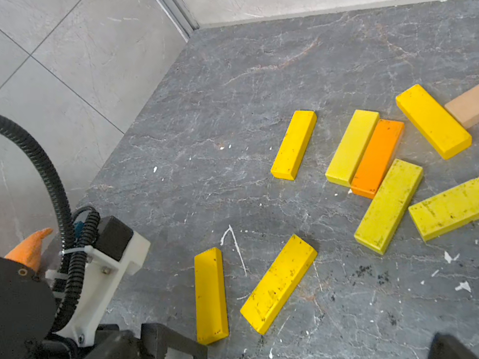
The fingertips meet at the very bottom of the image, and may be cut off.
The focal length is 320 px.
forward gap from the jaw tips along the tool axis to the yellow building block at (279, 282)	17.2 cm
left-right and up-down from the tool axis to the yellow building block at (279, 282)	left: 0.9 cm, down: 15.0 cm
